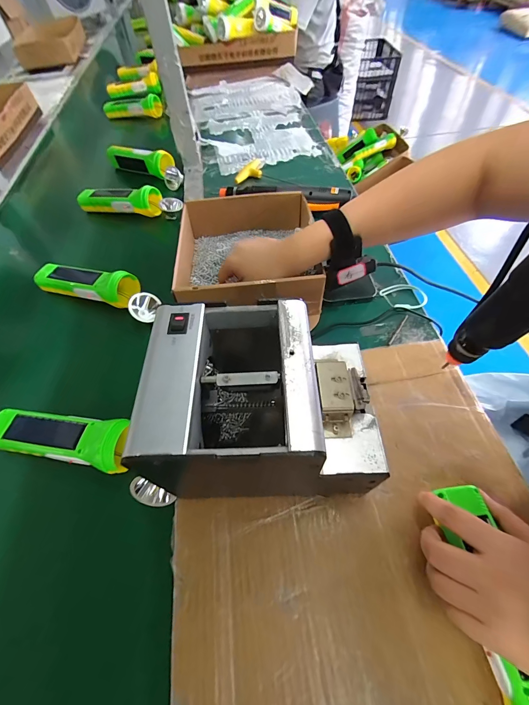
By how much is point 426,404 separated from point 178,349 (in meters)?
0.281

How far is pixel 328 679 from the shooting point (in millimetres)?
226

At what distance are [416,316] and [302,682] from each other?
390 mm

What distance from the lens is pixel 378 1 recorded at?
4.837ft

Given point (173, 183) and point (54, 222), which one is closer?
point (173, 183)

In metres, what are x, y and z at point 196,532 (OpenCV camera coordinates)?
(-0.064, 0.169, 0.285)

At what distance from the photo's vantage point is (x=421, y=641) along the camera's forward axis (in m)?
0.234

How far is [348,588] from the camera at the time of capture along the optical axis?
25.6 centimetres

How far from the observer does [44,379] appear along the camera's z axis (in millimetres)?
864

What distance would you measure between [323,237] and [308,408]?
0.239 m

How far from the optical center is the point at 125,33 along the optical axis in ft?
5.923

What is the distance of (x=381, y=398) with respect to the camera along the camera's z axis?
0.351m

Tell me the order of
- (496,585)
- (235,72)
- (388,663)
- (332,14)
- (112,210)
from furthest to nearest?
1. (332,14)
2. (235,72)
3. (112,210)
4. (388,663)
5. (496,585)

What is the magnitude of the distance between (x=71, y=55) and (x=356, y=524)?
69.92 inches

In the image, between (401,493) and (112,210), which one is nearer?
(401,493)

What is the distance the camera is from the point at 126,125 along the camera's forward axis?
34.47 inches

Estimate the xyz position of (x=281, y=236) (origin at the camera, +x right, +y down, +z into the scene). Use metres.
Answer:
(0.029, -0.200, 0.523)

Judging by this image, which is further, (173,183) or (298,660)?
(173,183)

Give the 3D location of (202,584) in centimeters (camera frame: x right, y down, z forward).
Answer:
(-5.3, 19.8, 26.0)

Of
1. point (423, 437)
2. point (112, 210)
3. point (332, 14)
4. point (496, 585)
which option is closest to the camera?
point (496, 585)

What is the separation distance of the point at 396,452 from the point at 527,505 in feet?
0.397

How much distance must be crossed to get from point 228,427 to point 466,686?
259mm

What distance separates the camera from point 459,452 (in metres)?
0.312
